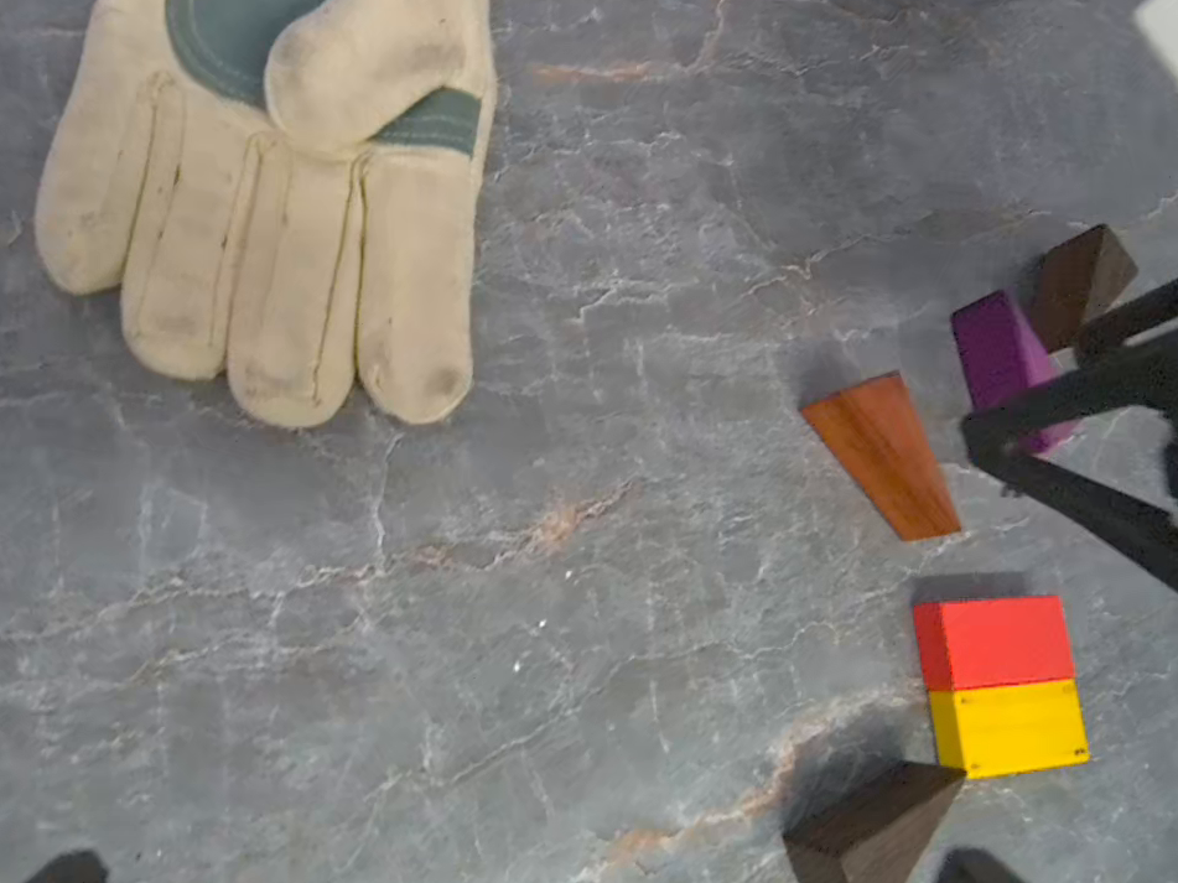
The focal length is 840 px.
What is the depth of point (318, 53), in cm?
27.0
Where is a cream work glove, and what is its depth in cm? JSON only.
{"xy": [283, 79], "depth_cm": 26.2}
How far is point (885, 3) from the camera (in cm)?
39.9
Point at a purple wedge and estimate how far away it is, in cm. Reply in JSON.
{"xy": [997, 351], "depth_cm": 34.3}
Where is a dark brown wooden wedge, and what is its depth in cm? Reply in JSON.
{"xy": [866, 850], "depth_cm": 26.3}
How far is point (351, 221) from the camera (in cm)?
28.0
